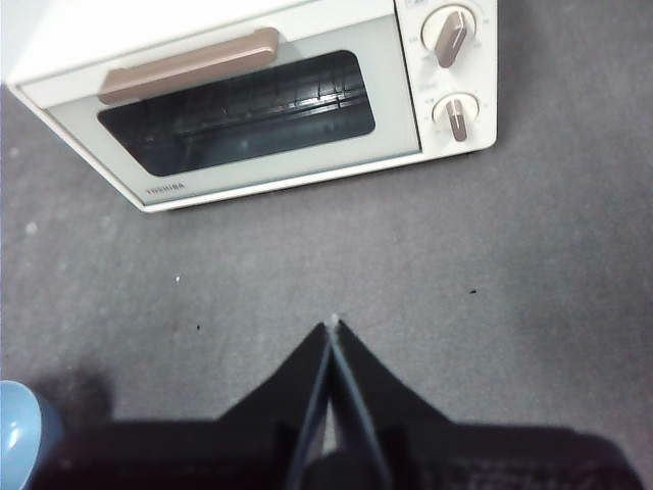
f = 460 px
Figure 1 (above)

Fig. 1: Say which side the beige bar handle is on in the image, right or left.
left
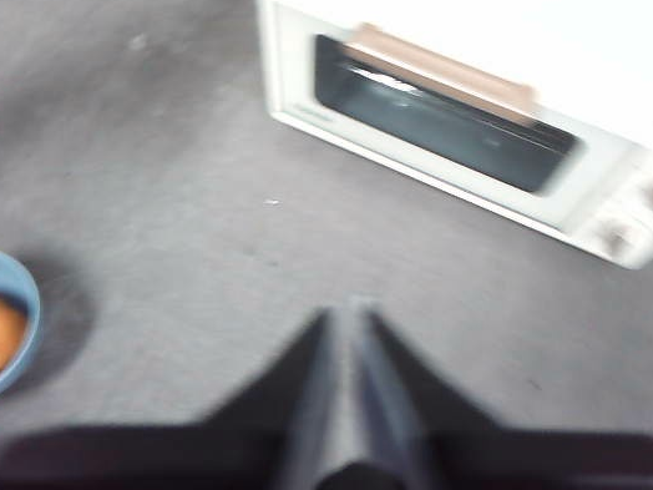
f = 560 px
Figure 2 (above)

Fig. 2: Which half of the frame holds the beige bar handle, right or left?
right
